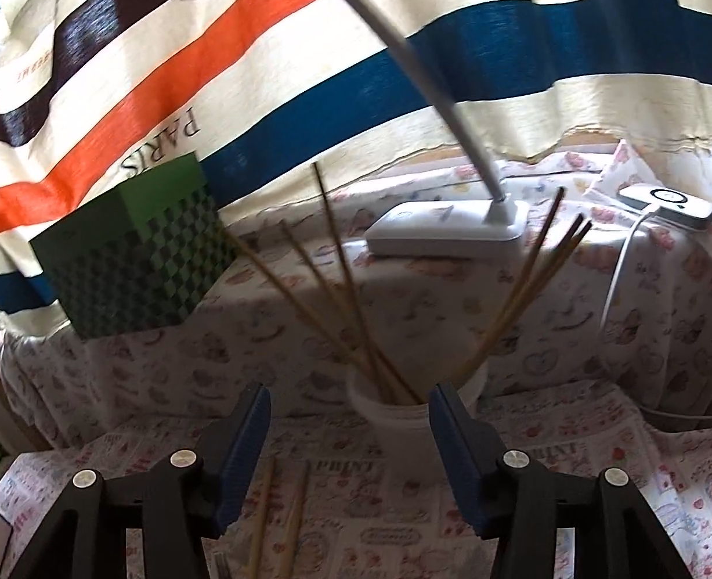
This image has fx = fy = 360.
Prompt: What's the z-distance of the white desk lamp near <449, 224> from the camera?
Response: That's 10.3 inches.

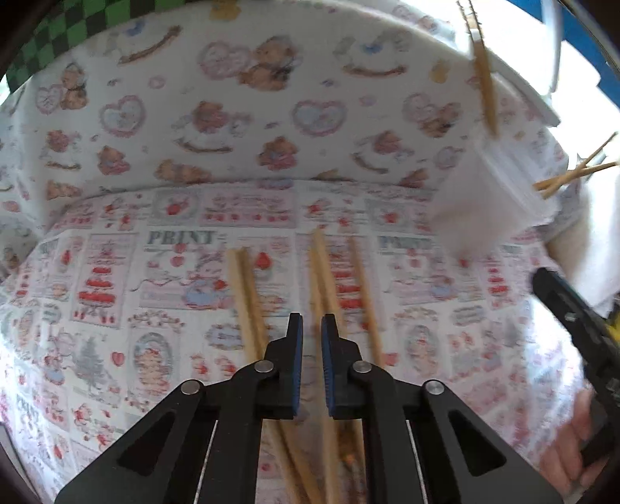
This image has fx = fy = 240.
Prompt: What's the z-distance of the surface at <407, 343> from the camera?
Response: That's 5.7 inches.

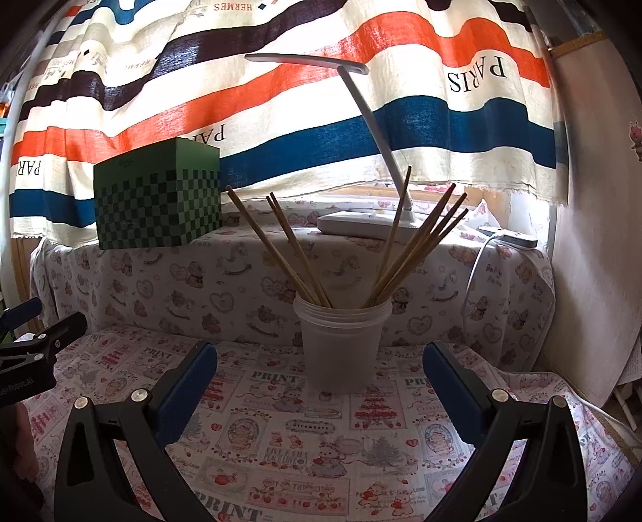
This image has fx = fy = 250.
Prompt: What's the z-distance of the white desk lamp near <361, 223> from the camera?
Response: That's 11.0 inches.

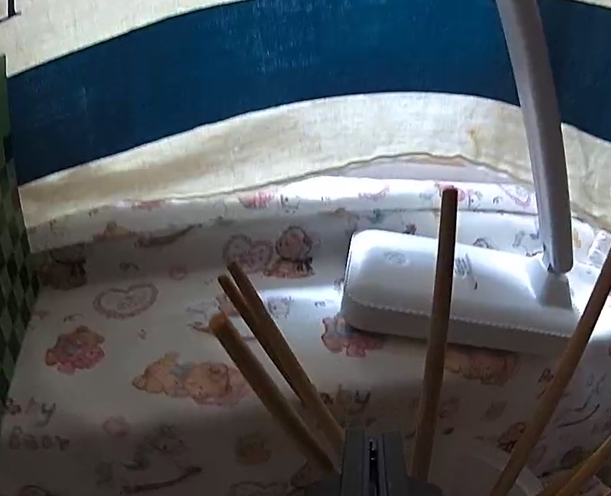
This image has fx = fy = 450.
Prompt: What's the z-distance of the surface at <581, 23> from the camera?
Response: That's 6.1 inches.

